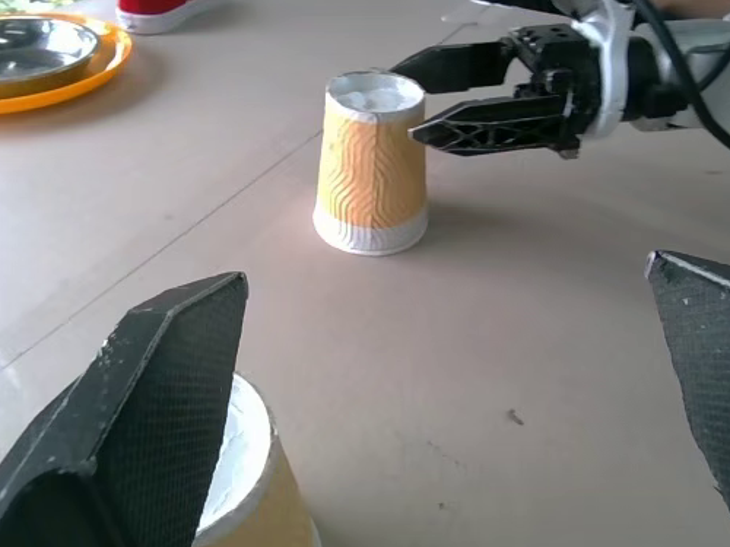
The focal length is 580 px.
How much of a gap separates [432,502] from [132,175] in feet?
0.963

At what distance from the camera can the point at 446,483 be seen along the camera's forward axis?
0.756 feet

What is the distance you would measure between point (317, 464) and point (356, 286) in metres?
0.107

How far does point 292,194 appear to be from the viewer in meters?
0.380

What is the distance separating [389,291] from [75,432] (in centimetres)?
25.6

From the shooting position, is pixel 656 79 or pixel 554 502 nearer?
pixel 554 502

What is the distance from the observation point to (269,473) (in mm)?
146

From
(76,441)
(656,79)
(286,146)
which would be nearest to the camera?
(76,441)

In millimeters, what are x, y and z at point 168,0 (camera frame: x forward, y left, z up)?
(594, 202, 283)

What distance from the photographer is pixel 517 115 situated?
29.0 centimetres

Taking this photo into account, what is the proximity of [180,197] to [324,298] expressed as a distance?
134 mm

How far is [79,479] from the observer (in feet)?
0.191

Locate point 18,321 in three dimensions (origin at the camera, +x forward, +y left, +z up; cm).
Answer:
(29.1, 17.0, -2.4)

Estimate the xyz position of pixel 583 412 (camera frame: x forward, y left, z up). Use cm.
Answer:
(25.7, -9.9, -6.3)

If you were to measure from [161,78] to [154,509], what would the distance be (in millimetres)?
512

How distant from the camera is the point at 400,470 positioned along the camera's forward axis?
0.235 meters

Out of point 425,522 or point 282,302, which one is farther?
point 282,302

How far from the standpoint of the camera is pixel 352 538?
0.213 meters

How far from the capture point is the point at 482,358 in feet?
0.919

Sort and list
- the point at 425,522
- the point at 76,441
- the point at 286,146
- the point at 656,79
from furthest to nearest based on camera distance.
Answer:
the point at 286,146
the point at 656,79
the point at 425,522
the point at 76,441

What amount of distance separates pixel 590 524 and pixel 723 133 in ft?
0.708

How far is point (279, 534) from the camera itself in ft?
0.522

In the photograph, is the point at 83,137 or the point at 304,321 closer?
the point at 304,321
